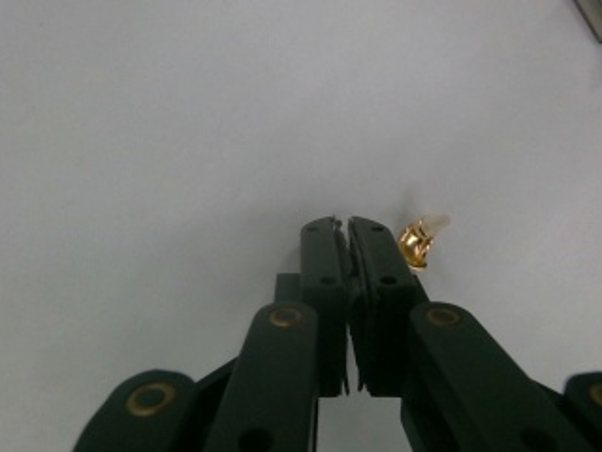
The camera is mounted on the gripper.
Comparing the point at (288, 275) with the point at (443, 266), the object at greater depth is the point at (443, 266).
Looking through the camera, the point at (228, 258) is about 113 mm away.
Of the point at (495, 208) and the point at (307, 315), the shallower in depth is the point at (307, 315).
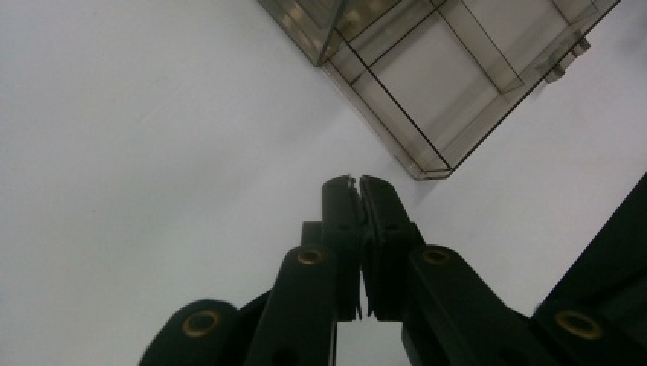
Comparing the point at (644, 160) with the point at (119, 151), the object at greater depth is the point at (644, 160).
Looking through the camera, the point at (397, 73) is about 190 mm away.
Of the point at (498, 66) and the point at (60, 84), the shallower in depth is the point at (60, 84).
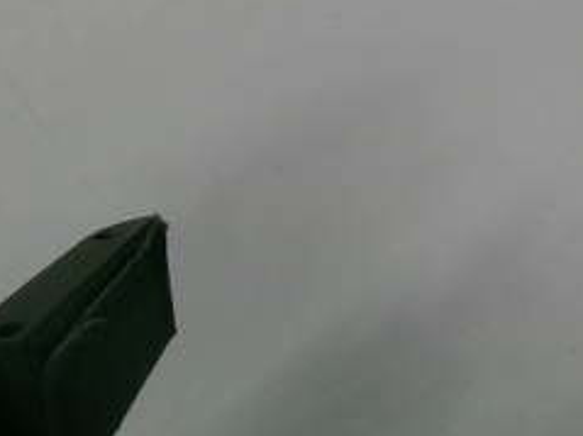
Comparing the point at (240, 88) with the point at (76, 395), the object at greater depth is the point at (240, 88).
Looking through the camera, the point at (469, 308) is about 138 mm away.
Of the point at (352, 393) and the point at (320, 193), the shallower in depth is the point at (352, 393).
